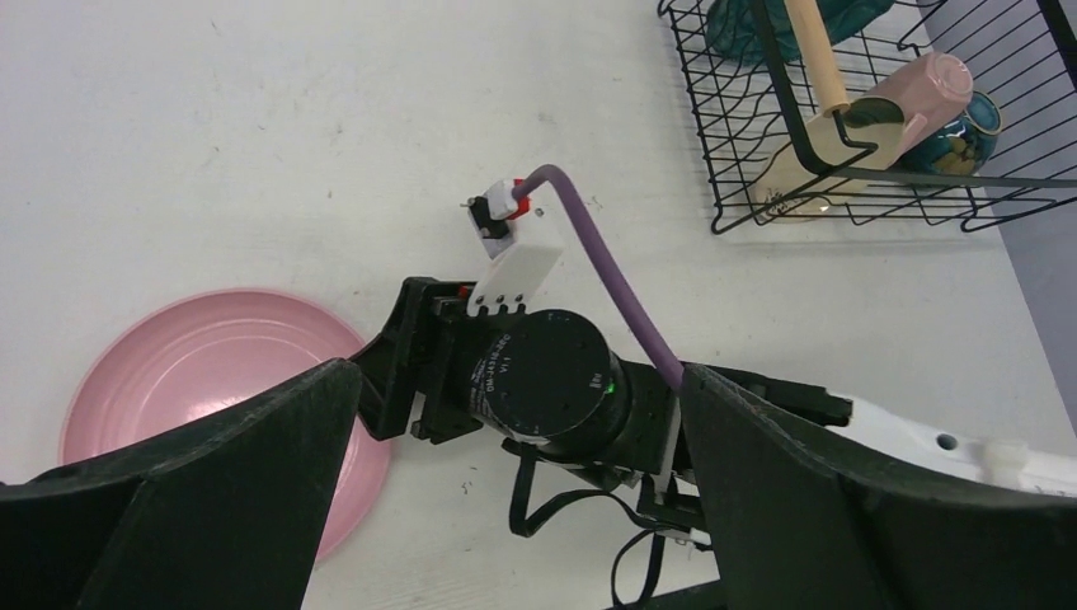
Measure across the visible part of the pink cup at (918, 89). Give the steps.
Physical size: about 7.2 cm
Endpoints: (902, 66), (942, 125)
Size in the image = sqrt((942 - 902)^2 + (125 - 66)^2) = 71 px
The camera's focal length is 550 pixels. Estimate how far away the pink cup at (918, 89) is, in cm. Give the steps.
Distance from the camera = focal length * physical size / size in the image = 550 * 7.2 / 71 = 55.8 cm
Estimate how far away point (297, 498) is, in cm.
11.4
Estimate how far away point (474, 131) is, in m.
0.509
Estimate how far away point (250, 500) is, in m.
0.096
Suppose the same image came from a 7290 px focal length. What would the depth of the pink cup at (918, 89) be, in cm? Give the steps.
Distance from the camera = focal length * physical size / size in the image = 7290 * 7.2 / 71 = 739.3 cm
